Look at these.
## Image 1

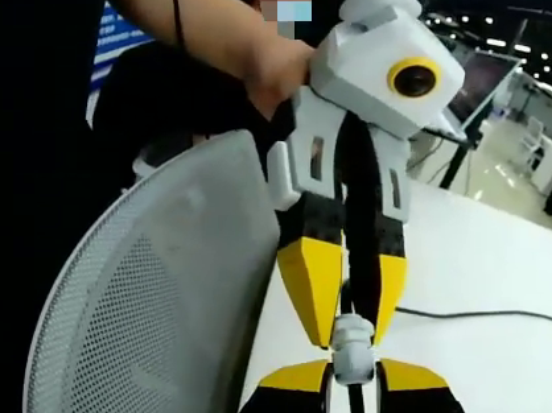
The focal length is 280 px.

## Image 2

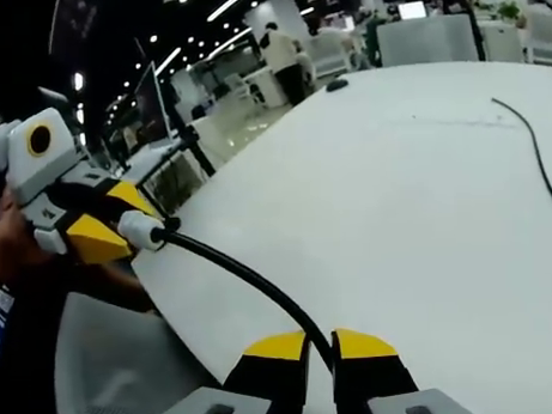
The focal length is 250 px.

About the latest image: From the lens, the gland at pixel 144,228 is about 5.1 inches away.
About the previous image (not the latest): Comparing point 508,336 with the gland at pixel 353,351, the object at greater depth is point 508,336.
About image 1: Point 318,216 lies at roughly 5.0 inches from the camera.
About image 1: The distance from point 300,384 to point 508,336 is 16.9 inches.
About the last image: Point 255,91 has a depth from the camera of 174.9 inches.
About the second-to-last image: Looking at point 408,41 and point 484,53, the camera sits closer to point 408,41.
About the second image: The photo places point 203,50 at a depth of 202.3 inches.
